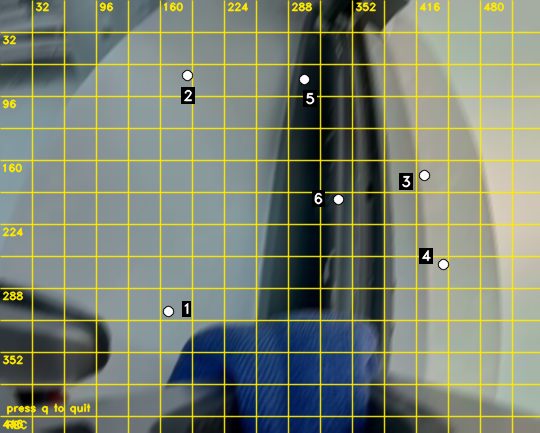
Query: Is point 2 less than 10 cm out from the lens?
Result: No
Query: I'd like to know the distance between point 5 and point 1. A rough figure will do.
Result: 29 cm
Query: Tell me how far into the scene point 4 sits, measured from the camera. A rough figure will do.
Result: 13 cm
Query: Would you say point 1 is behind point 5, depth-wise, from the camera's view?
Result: No
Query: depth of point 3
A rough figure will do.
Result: 17 cm
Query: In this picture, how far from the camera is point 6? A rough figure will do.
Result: 15 cm
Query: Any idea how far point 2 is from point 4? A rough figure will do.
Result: 34 cm
